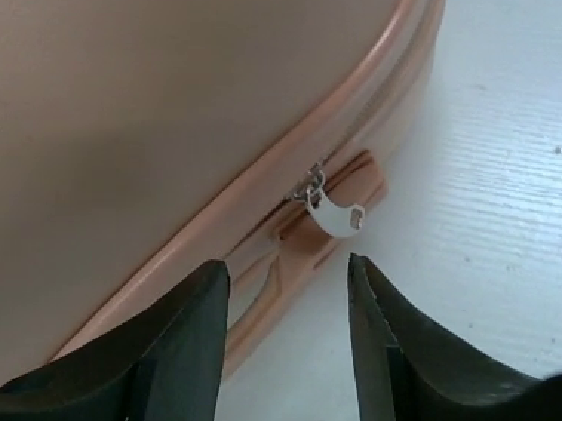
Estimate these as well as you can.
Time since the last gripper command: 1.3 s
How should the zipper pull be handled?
Grip the tab firmly and pull it smoothly along the line of the zipper.
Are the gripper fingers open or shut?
Open
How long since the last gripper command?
It has been 1.3 s since the last gripper command.
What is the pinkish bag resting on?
A whitish surface
Need the closer of the surface at x=340, y=108 and the luggage near x=98, y=28 to the camera. Format: JSON
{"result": "luggage near x=98, y=28"}
